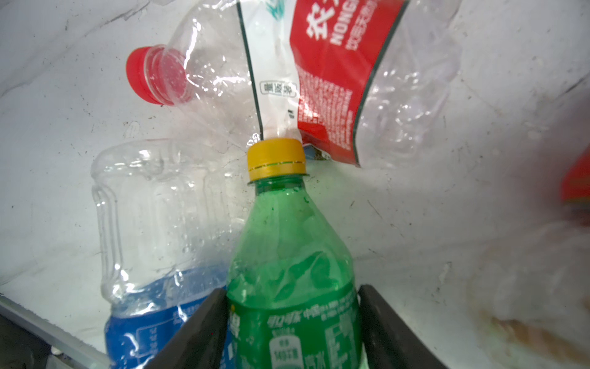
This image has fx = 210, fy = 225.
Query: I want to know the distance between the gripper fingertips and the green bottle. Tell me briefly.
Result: Something like 1 inch.
